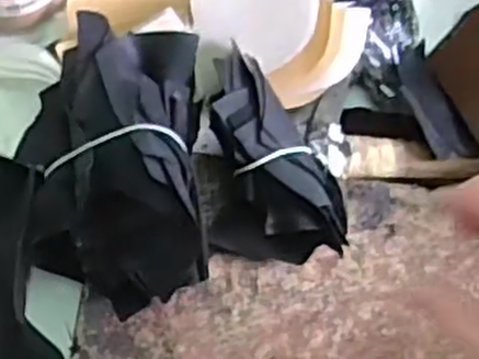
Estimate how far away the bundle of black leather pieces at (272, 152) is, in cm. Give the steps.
Endpoints: (236, 46), (236, 255)
Physical span ≈ 13.1 cm
Span in the image = 255 - 46 = 209 px
Focal length ≈ 790 px
Depth = focal length × physical span / span in the image = 790 × 13.1 / 209 = 49.5 cm
